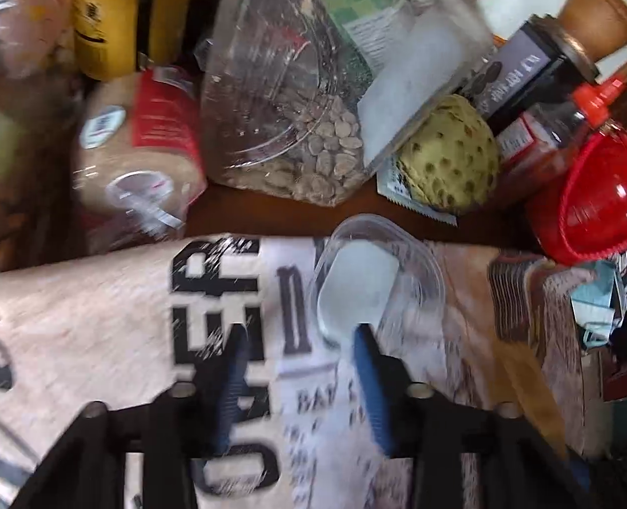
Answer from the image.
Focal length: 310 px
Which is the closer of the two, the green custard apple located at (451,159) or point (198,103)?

Point (198,103) is the nearer one.

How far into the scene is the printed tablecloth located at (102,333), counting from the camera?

Estimated at 3.6 inches.

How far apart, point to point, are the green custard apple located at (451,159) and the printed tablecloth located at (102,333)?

Roughly 7.6 inches.

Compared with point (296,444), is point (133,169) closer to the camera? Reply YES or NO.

YES

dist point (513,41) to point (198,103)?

Somewhere around 11.8 inches.

